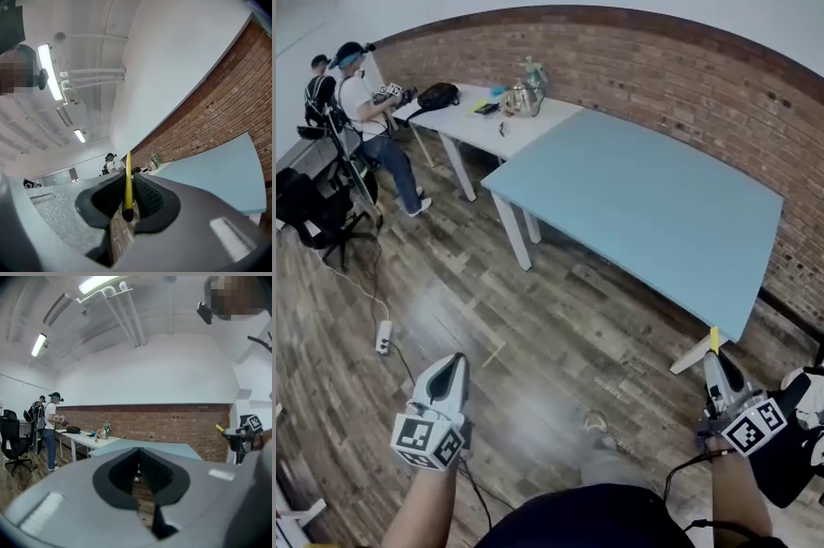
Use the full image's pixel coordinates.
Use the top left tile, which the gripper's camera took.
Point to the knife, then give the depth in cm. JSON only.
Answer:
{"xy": [129, 181], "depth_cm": 10.4}

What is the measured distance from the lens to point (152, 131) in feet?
5.302

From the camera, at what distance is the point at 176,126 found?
112.4cm

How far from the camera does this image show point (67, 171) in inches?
138.22

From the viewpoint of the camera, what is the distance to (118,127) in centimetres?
282.4

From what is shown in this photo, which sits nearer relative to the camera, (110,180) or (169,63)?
(110,180)

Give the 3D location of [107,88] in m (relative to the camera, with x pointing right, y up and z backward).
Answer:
(-0.779, 1.328, -1.939)

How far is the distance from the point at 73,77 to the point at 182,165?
7.553 feet

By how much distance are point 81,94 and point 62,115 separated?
78.7 centimetres

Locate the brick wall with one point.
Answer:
(233, 105)

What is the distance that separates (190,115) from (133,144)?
157.3 centimetres

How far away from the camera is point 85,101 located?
2061mm

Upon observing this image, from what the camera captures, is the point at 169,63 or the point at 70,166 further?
the point at 70,166

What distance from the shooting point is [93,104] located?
91.22 inches

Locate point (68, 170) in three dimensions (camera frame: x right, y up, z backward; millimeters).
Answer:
(-3795, -1988, -3509)

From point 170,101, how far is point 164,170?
3.181 feet

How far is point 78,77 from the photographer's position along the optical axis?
1144 mm

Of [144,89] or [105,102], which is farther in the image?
[105,102]

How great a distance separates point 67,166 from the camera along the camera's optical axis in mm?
3392
